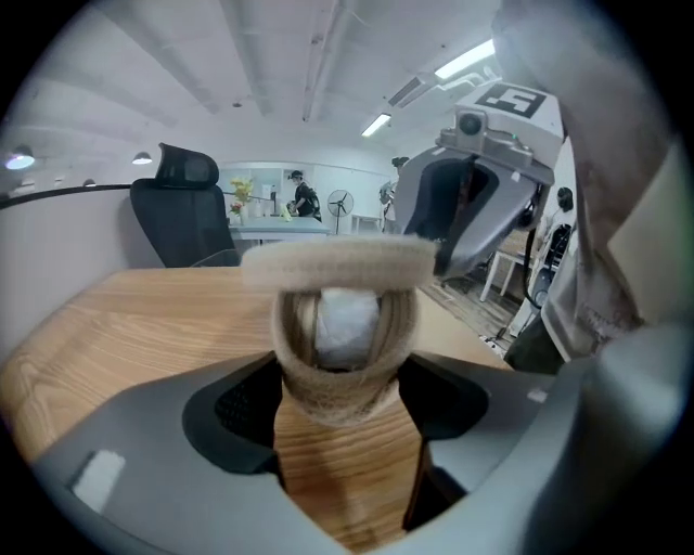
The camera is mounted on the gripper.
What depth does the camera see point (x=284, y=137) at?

Its depth is about 143.9 in.

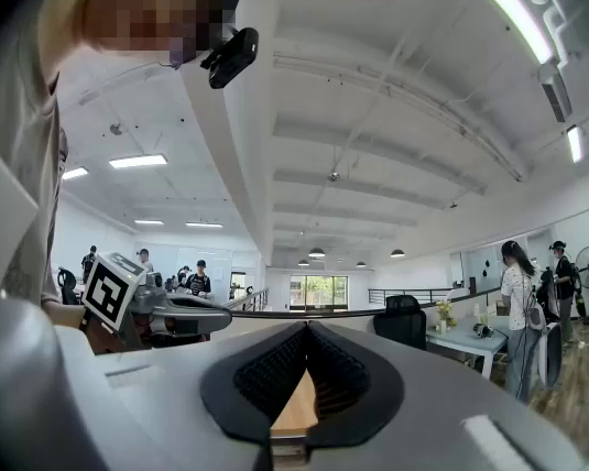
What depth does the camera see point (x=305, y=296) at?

Its depth is about 231.3 in.

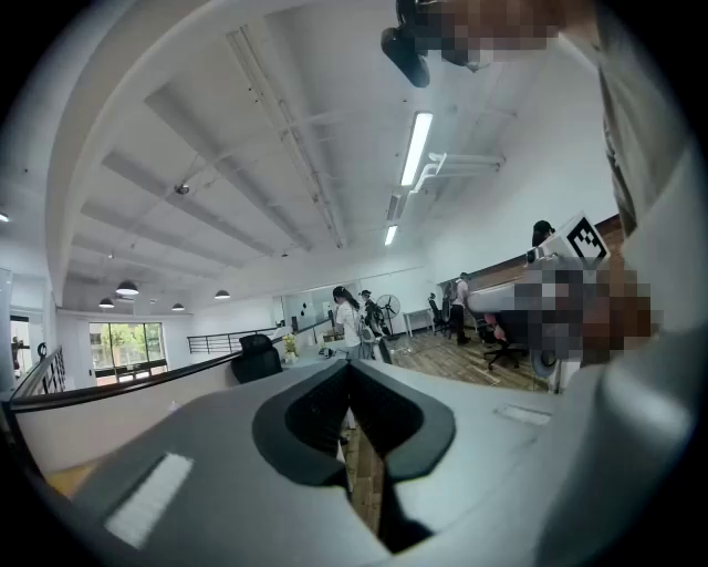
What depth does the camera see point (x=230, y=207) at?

Its depth is about 119.9 in.

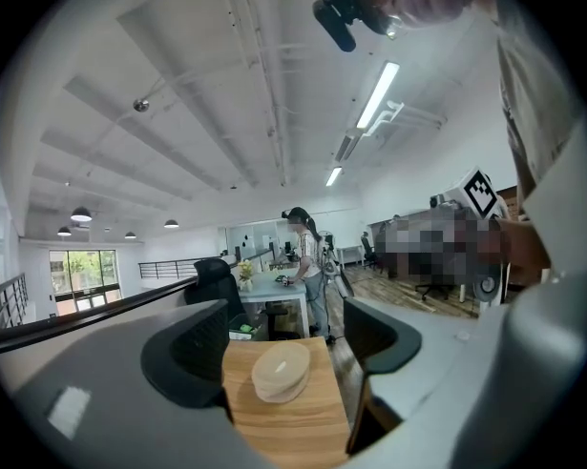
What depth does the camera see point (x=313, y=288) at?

Its depth is about 58.3 in.

